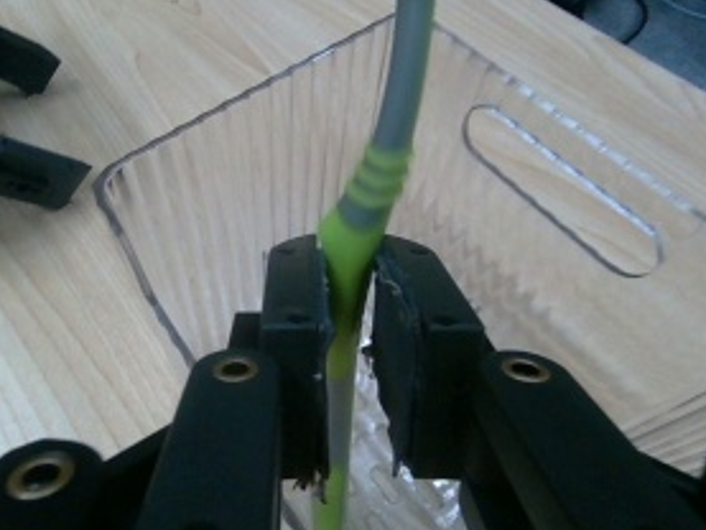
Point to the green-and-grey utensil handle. (363, 210)
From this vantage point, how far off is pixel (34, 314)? The depth is 8 inches.
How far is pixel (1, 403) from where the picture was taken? Looks like 7 inches.
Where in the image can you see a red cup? This photo doesn't show any red cup.
